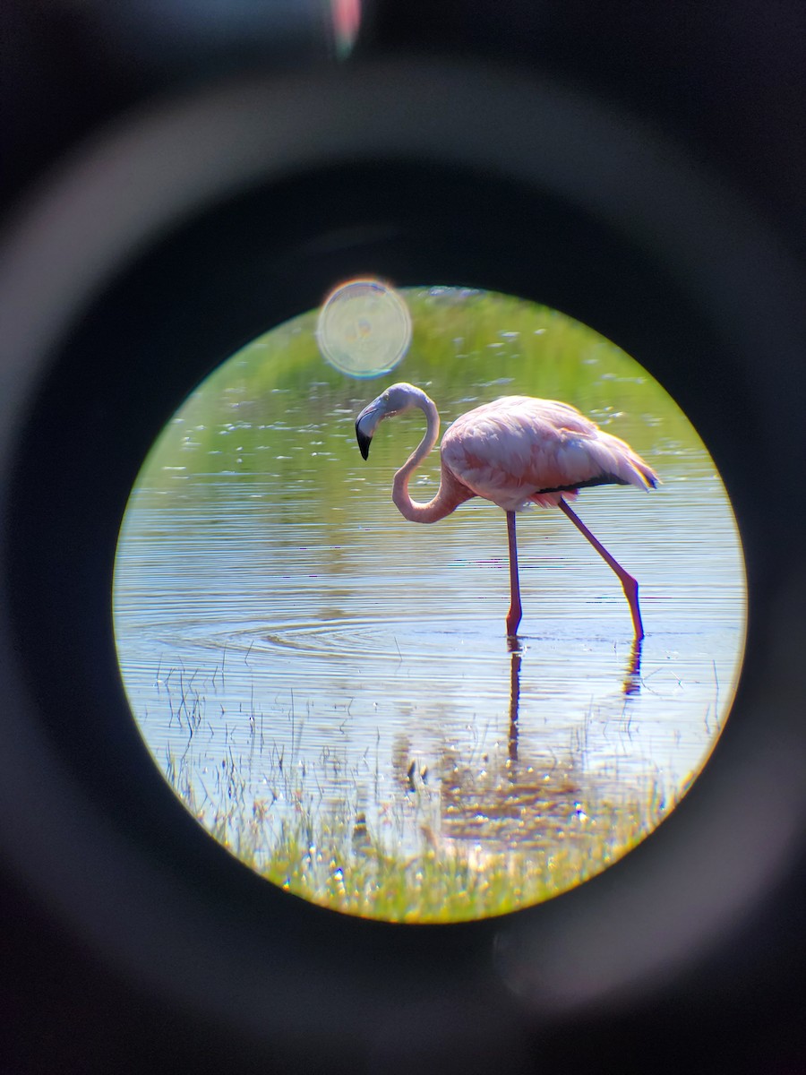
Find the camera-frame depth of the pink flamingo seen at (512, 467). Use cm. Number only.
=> 395
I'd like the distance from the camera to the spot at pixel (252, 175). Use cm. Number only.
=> 203
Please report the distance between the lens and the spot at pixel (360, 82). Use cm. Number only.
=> 199
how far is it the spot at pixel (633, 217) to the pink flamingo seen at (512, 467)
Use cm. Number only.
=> 194
